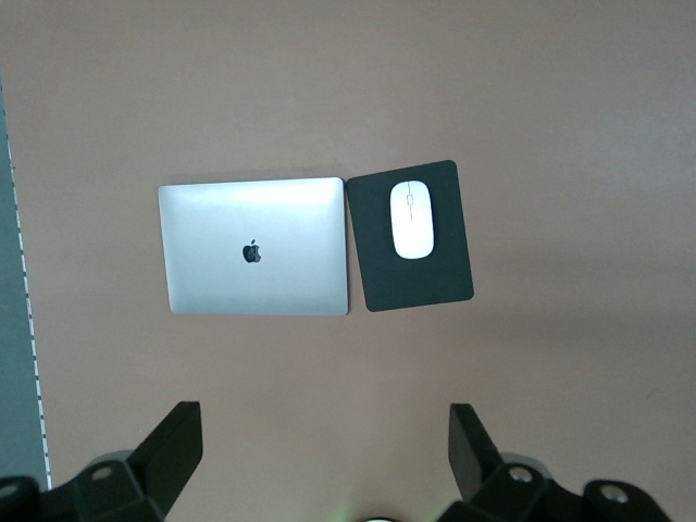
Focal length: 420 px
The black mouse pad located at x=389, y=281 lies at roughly 25.4 inches from the camera.
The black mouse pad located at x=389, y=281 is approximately 6.3 inches in width.
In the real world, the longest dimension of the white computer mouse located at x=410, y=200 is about 4.4 inches.
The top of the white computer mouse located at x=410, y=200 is 0.8 inches above the table.
